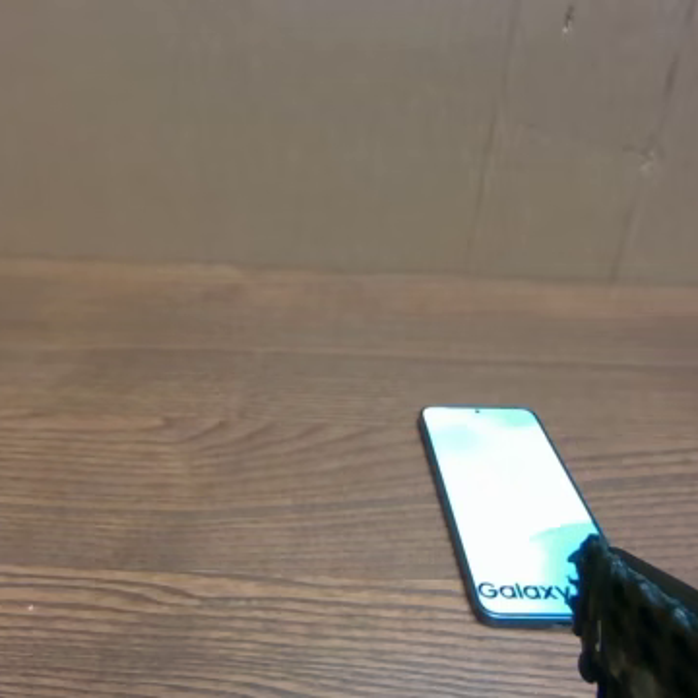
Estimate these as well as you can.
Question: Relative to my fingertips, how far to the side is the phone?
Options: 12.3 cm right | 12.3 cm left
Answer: 12.3 cm right

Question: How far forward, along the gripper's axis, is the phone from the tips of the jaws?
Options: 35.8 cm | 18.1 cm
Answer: 18.1 cm

